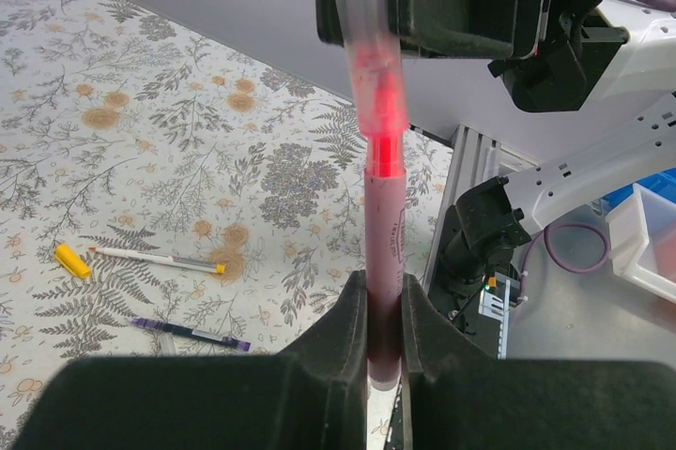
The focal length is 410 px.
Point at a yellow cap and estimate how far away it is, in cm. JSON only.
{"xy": [68, 257], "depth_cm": 40.2}
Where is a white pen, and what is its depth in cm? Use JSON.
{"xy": [186, 262], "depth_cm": 44.2}
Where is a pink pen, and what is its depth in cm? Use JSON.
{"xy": [371, 44], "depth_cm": 8.7}
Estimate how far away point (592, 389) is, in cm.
3.3
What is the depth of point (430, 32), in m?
0.099
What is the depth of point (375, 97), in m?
0.092
